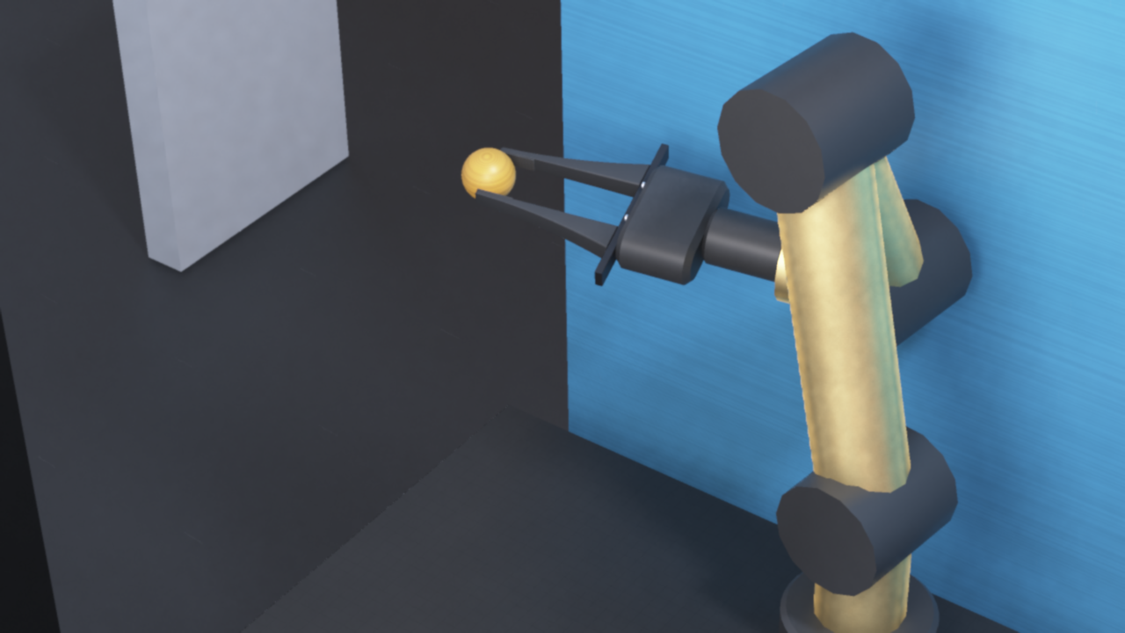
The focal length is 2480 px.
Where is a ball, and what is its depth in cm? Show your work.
Position in the image: (489, 172)
Edge pixels: (461, 174), (514, 170)
Size in pixels = √((514 − 461)² + (174 − 170)²) = 53 px
Real size ≈ 3.9 cm
Depth = focal length × real size / size in pixels = 2480 × 3.9 / 53 = 182.5 cm
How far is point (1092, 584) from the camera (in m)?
1.858
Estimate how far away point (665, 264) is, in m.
1.756
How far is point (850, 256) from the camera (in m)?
1.578
